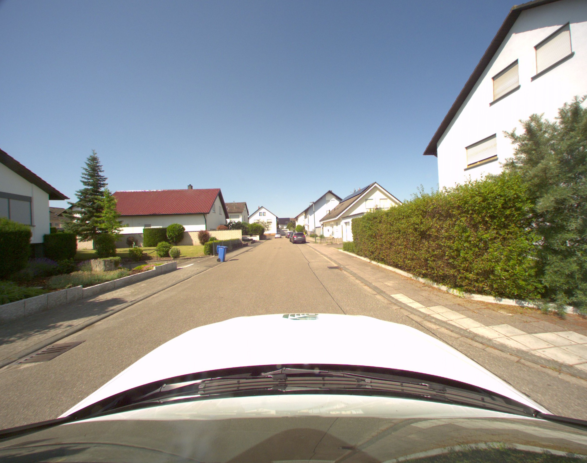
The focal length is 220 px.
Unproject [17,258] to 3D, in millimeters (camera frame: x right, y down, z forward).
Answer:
(-8894, 878, 6972)

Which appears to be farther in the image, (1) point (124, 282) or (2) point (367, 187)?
(2) point (367, 187)

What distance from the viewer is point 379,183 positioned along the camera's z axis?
2906 centimetres

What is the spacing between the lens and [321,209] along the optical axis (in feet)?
185

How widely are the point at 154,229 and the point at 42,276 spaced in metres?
17.1

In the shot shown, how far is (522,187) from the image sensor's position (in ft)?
12.3

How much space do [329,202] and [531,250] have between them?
176 ft

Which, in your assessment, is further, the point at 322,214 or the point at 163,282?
the point at 322,214

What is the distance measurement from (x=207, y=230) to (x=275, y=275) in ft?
77.8

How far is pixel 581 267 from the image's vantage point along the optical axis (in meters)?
3.36

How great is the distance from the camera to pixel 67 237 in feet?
45.1

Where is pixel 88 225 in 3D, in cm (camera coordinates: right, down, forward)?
(-2195, -46, 2304)

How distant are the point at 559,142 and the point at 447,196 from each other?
1.58m

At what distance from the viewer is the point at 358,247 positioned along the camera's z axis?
11.4 meters

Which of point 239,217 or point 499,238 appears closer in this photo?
point 499,238

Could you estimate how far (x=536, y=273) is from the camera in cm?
379

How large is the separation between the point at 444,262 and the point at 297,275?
433 cm

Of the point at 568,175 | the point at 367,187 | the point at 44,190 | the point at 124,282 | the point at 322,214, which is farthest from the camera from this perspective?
the point at 322,214

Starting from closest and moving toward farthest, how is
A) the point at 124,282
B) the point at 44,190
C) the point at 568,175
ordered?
the point at 568,175
the point at 124,282
the point at 44,190

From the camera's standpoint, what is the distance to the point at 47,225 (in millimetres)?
13467

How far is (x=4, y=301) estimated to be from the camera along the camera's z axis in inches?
184

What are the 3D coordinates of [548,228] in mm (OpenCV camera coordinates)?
(4106, -22, 3600)

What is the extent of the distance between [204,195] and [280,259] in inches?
940
